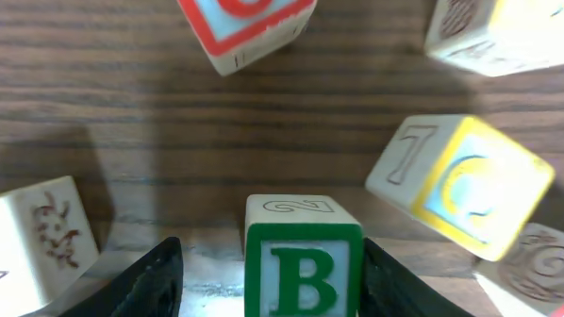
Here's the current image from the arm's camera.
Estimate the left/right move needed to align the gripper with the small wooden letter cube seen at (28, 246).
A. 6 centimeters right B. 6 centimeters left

B. 6 centimeters left

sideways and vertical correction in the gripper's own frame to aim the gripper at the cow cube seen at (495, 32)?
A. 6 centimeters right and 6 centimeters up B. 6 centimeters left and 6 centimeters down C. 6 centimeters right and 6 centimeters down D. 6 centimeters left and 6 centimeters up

A. 6 centimeters right and 6 centimeters up

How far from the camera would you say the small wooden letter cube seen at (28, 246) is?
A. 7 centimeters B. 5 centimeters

A. 7 centimeters

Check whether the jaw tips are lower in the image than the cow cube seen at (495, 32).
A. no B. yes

B. yes

